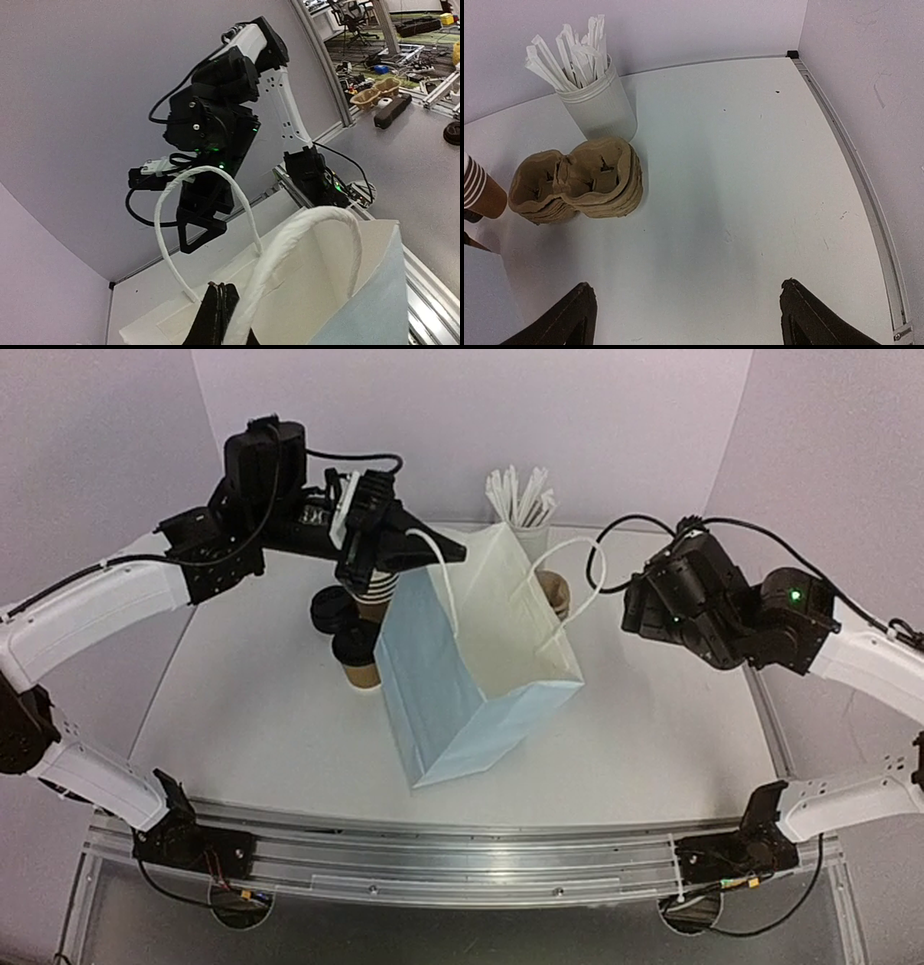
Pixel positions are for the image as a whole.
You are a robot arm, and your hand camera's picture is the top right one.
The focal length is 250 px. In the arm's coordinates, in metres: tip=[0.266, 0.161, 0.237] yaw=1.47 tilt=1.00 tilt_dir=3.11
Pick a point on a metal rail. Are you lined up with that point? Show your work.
Metal rail: at (866, 201)
Where the gripper would land if lowered straight down: (707, 302)
Gap right in the image ≈ 0.287 m
Gap up in the image ≈ 0.132 m
Image right, in the arm's axes = (cos(yaw), sin(yaw)) = (cos(1.47), sin(1.47)) = (0.101, 0.995)
Image up, in the arm's axes = (-sin(yaw), cos(yaw)) = (-0.995, 0.101)
Move = gap right × image right + gap up × image up = 0.287 × (0.101, 0.995) + 0.132 × (-0.995, 0.101) = (-0.102, 0.299) m
Goal = tip + move = (0.266, 0.161) + (-0.102, 0.299) = (0.164, 0.460) m
Length of the move = √((-0.102)² + 0.299²) = 0.316 m
Lined up (within 0.02 m)? 0.316 ≥ 0.02, so no
